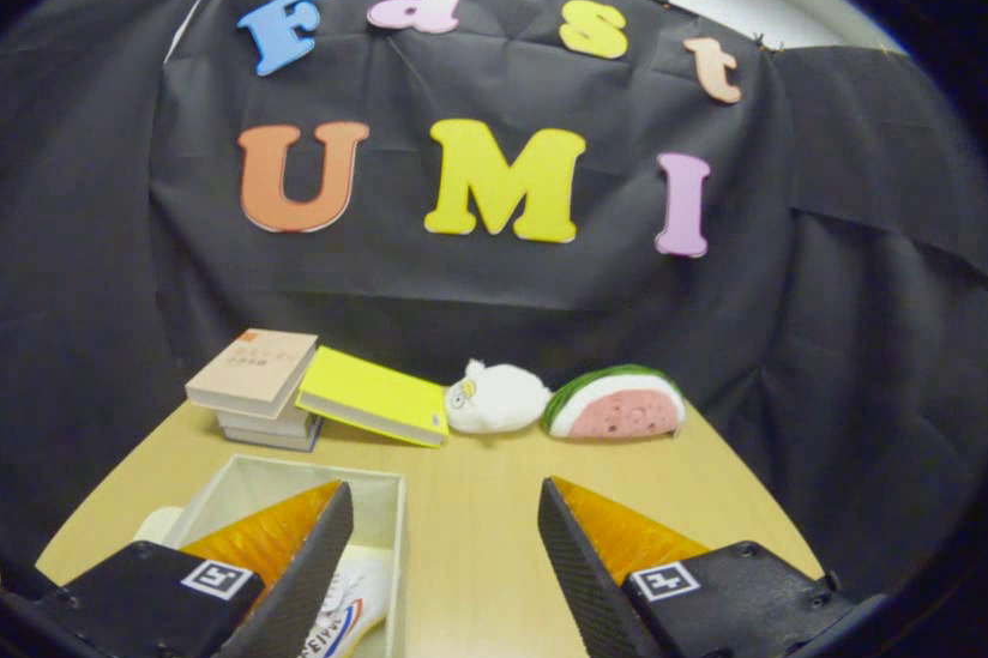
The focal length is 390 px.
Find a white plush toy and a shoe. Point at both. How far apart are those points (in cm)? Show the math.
White plush toy: at (495, 402), depth ≈ 65.5 cm
Shoe: at (351, 611), depth ≈ 29.2 cm
Gap in the image plane ≈ 27.4 cm
Depth gap = 65.5 − 29.2 = 36.3 cm
Straight-line distance = √(gap in the image plane² + depth gap²) = √(27.4² + 36.3²) = 45.5 cm
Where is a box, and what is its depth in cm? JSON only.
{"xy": [255, 480], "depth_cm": 34.4}
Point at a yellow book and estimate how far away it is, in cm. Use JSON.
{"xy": [368, 396], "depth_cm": 62.0}
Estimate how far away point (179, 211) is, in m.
0.775
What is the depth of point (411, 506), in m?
0.484
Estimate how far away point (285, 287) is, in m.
0.863
